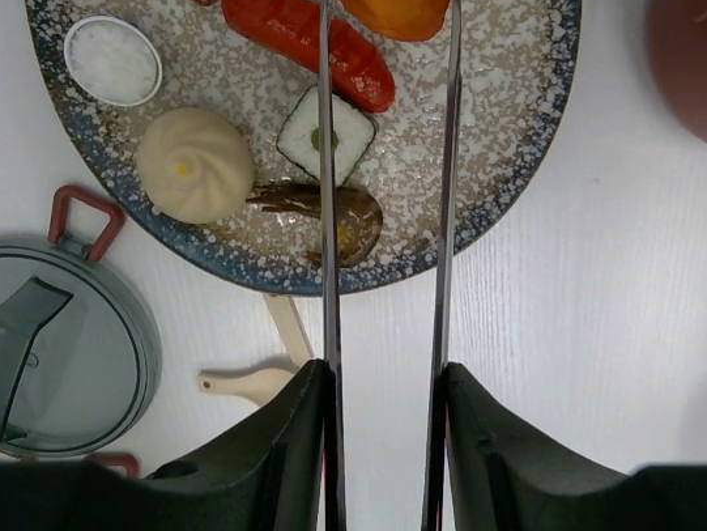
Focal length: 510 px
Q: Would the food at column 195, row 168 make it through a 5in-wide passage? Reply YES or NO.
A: YES
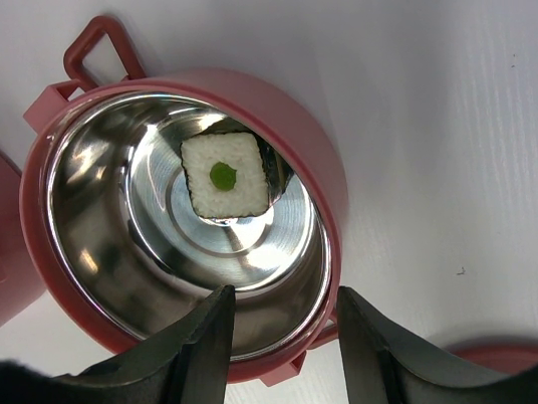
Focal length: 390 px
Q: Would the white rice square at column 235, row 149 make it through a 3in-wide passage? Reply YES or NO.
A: YES
